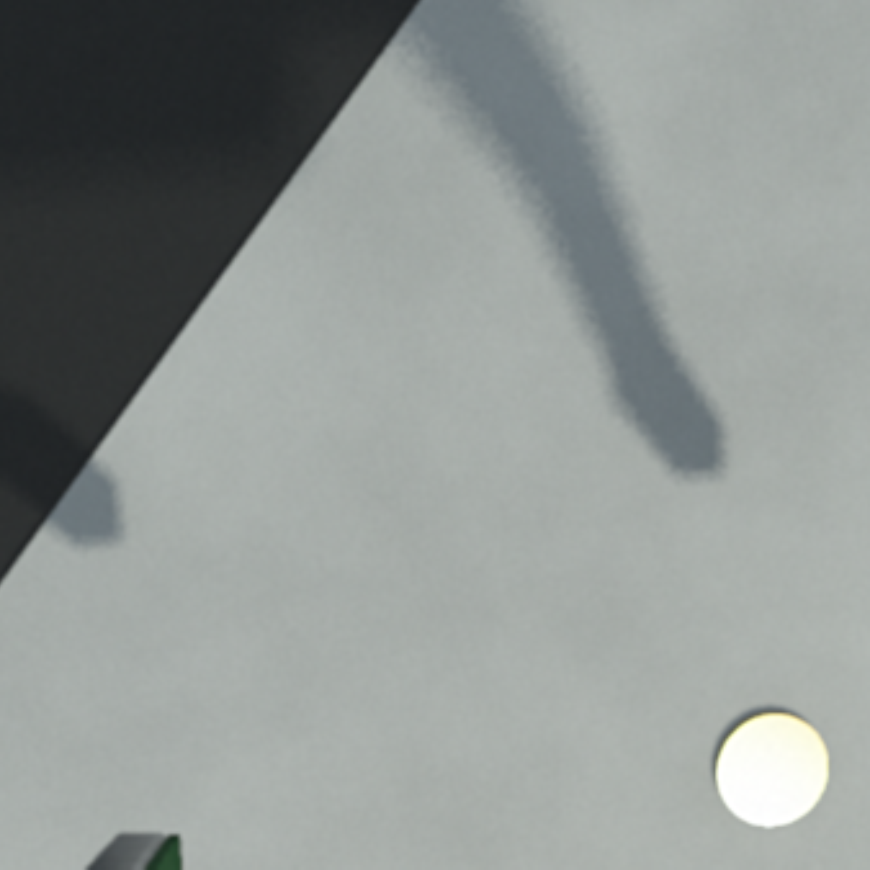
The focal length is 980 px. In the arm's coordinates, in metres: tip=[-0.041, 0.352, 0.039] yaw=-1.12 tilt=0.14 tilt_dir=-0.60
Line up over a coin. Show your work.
Coin: at (770, 768)
Where the gripper would land: (538, 686)
Error right in the image ≈ 0.045 m
Error up in the image ≈ -0.019 m
Image right, in the arm's axes = (cos(yaw), sin(yaw)) = (cos(-1.12), sin(-1.12)) = (0.436, -0.900)
Image up, in the arm's axes = (-sin(yaw), cos(yaw)) = (0.900, 0.436)
Move = error right × image right + error up × image up = 0.045 × (0.436, -0.900) + (-0.019) × (0.900, 0.436) = (0.003, -0.049) m
Target = tip + move = (-0.041, 0.352) + (0.003, -0.049) = (-0.038, 0.303) m
Length of the move = √(0.003² + (-0.049)²) = 0.049 m
Lined up to begin with (within 0.02 m)? 0.049 ≥ 0.02, so no
